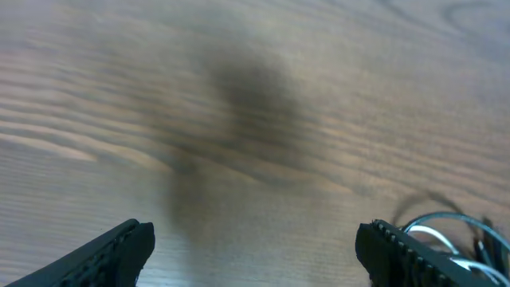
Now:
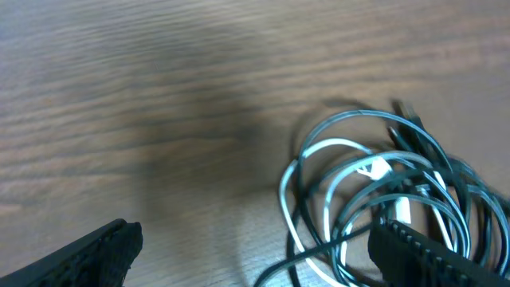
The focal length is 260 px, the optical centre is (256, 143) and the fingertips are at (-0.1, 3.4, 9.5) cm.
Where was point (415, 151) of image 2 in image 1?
[497, 271]
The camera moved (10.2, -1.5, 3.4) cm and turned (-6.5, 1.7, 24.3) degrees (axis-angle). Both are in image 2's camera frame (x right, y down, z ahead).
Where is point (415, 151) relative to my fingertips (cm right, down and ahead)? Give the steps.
In image 1: (497, 271)
Lens distortion: small
Without the rotation = (497, 271) rotated by (6.5, -1.7, -24.3) degrees = (501, 133)
Shift in x = 501 − 415 = 86 px
Pixels from centre = 501 − 256 = 245 px
Depth = (focal length × move right − pixels from centre × move ahead) / shift = (260 × 10.2 − 245 × 3.4) / 86 = (2652 − 833) / 86 = 1819 / 86 = 21.2 cm
Right of the camera = (x − centre x) × depth / focal length = (415 − 256) × 21.2 / 260 = 13.0 cm
Down from the camera = (y − centre y) × depth / focal length = (151 − 143) × 21.2 / 260 = 0.7 cm
Offset = (right, down, depth) − fingertips = (13.0, 0.7, 21.2) − (-0.1, 3.4, 9.5) = (13.1, -2.7, 11.7) cm
Between the fingers? no
